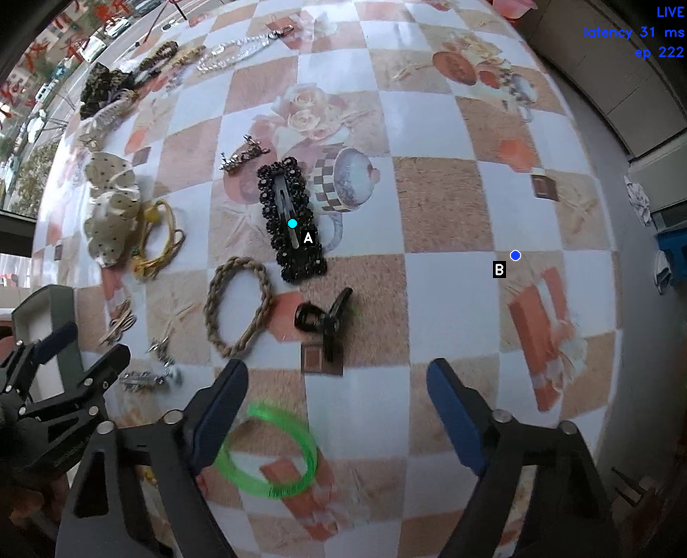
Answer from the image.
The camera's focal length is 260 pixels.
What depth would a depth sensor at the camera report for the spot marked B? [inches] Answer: 5.7 in from the camera.
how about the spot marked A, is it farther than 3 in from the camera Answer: Yes.
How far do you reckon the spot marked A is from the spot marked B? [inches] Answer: ~5.7 in
